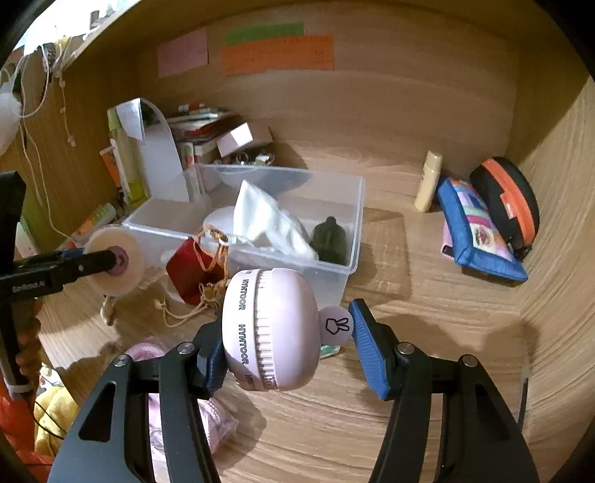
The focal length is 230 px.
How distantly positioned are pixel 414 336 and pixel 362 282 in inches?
3.25

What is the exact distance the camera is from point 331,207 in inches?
12.19

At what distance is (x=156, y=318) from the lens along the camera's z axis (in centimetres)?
21.2

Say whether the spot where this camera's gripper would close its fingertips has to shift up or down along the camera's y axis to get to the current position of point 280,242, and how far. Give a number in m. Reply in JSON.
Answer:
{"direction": "up", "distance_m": 0.041}

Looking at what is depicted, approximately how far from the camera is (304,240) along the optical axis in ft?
0.634

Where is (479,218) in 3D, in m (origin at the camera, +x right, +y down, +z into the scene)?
(0.230, -0.037, 0.216)

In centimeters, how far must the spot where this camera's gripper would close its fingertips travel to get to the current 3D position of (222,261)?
8.4

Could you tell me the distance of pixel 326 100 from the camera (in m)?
0.317

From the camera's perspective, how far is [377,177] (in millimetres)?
377

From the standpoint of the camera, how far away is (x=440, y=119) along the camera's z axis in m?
0.267

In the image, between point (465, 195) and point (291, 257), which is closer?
point (291, 257)

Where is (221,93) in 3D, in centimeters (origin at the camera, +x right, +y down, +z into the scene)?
(-13.9, -29.6, 35.4)

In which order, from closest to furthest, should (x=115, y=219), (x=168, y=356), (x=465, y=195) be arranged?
1. (x=168, y=356)
2. (x=465, y=195)
3. (x=115, y=219)

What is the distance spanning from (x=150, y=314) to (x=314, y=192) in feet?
0.835

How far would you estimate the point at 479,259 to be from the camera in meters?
0.193

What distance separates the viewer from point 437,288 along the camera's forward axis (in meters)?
0.227

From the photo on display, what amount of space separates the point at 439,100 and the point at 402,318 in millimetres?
323

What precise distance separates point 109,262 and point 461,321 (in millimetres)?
353

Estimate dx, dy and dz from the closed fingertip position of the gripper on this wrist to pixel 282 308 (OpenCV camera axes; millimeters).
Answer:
(-5, -14, -46)

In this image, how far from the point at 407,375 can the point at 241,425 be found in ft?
0.486

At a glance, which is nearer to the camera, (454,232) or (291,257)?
(291,257)

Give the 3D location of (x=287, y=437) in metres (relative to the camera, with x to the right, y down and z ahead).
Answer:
(-0.004, 0.144, 0.131)

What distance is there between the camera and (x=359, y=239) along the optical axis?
0.184 m

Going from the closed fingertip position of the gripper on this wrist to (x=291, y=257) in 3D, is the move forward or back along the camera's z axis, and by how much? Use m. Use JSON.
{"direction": "forward", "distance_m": 0.042}

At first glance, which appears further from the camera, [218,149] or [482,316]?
[218,149]

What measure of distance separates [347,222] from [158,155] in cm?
34.6

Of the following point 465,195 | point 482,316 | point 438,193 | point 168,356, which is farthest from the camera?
point 438,193
